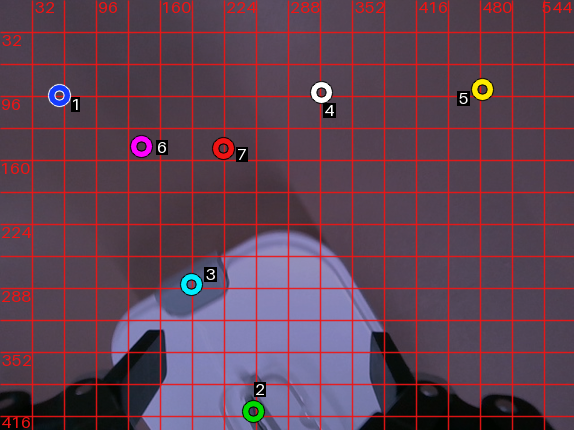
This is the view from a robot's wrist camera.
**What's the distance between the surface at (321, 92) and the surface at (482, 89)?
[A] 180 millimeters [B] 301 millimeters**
[A] 180 millimeters

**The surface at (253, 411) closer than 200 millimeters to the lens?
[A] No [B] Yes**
[A] No

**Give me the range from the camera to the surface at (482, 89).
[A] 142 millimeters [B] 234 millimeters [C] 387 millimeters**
[C] 387 millimeters

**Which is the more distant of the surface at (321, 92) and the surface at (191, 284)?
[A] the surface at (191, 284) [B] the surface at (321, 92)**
[B] the surface at (321, 92)

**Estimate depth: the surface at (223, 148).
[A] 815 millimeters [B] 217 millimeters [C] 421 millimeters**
[C] 421 millimeters

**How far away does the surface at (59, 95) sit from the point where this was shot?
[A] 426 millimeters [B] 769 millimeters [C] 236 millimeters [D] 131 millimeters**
[A] 426 millimeters

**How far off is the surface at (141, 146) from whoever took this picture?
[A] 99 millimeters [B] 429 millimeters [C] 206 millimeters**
[B] 429 millimeters

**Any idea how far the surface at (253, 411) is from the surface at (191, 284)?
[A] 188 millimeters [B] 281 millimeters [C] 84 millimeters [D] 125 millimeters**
[D] 125 millimeters

